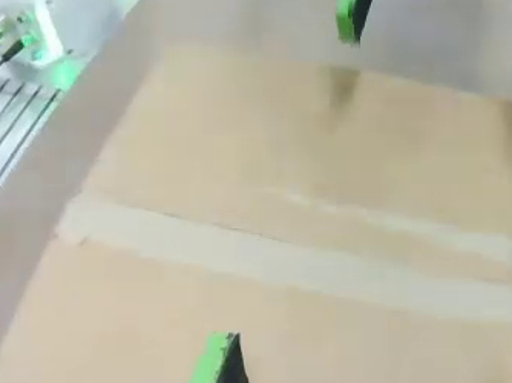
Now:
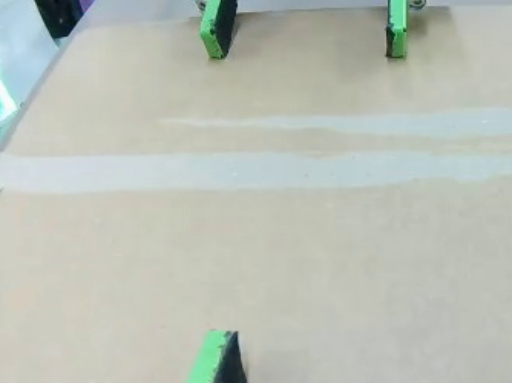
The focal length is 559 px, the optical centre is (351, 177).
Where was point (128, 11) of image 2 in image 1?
out of view
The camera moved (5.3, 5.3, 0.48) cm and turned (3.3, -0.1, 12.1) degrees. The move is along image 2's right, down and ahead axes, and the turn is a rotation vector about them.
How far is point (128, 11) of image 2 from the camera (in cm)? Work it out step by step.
Match in image 1: out of view, so can't triangulate
Depth ≈ 60.5 cm
